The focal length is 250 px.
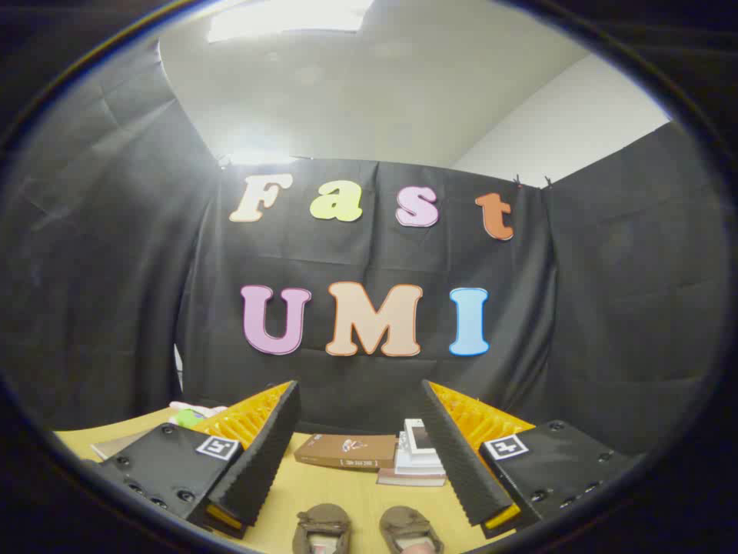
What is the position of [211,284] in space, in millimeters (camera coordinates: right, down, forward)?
(-755, 32, 1039)

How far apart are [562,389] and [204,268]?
1.776 m

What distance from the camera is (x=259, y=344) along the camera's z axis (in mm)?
964

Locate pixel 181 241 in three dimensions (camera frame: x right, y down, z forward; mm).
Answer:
(-888, -201, 944)

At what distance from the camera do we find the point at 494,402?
0.824 m

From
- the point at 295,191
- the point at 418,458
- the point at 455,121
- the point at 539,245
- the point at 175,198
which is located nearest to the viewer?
the point at 418,458

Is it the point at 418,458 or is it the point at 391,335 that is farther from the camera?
the point at 391,335

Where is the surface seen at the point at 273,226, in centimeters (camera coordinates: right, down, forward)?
(-46.3, -28.4, 114.3)

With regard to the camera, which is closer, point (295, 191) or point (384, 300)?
point (384, 300)

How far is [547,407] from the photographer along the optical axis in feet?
2.481

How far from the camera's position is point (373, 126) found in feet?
6.779

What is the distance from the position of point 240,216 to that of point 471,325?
1.264 m

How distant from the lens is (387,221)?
112.6 cm

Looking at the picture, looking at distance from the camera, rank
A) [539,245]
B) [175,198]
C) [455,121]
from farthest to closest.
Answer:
[455,121]
[539,245]
[175,198]

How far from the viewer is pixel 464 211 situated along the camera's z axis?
1132 millimetres

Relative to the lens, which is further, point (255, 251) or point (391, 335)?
point (255, 251)

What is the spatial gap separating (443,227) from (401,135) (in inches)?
70.12

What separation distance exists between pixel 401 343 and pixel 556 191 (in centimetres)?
123.3

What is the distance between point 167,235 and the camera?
0.838 metres

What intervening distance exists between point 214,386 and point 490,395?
1.193 metres

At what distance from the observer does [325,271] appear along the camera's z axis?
1.056 meters

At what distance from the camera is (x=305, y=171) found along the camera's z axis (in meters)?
1.257

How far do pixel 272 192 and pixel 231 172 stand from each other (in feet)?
1.396
